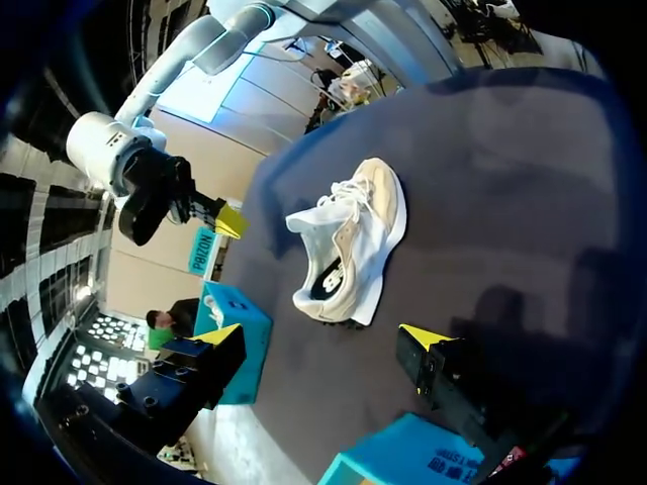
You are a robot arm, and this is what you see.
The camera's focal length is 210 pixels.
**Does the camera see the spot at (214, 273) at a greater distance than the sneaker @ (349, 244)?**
yep

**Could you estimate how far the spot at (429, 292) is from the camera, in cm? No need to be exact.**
about 26cm

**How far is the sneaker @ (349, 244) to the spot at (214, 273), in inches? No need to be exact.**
about 71in

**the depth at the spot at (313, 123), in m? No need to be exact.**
about 2.42m

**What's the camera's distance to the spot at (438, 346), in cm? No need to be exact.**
about 7cm

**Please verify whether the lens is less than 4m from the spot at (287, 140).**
yep

